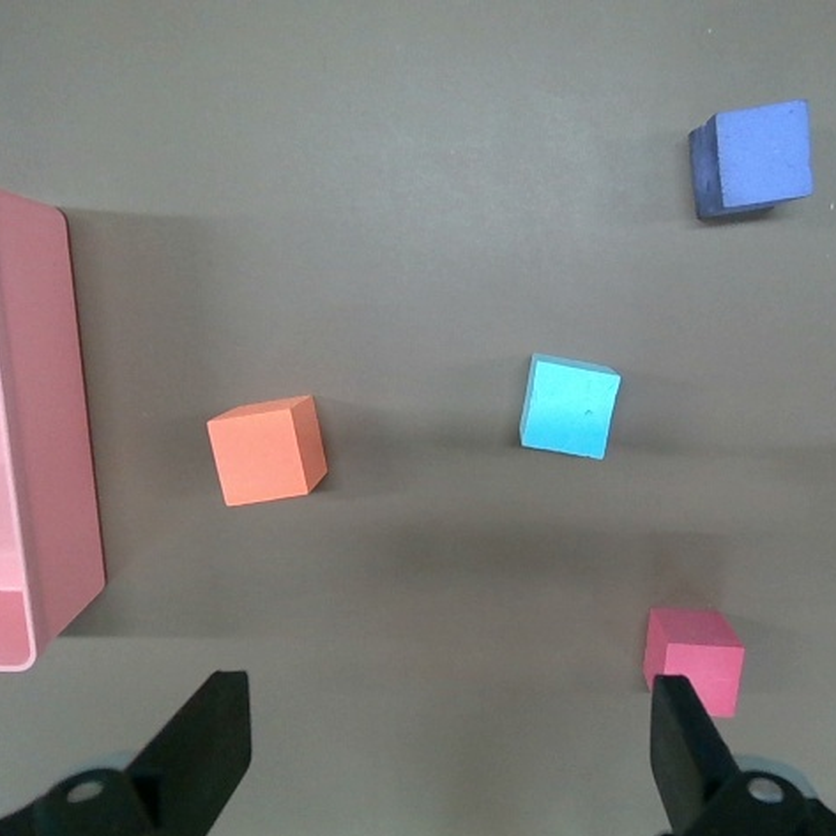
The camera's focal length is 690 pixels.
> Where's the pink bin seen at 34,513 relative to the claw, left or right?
left
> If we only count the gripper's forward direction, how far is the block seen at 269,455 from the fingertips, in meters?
roughly 0.309 m
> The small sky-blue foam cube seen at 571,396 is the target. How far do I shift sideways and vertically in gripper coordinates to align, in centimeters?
right: 6.1 cm, up: 5.9 cm
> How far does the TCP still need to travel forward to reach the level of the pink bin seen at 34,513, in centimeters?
roughly 28.7 cm
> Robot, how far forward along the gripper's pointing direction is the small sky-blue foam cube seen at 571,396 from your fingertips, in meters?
roughly 0.309 m
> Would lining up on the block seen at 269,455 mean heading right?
no
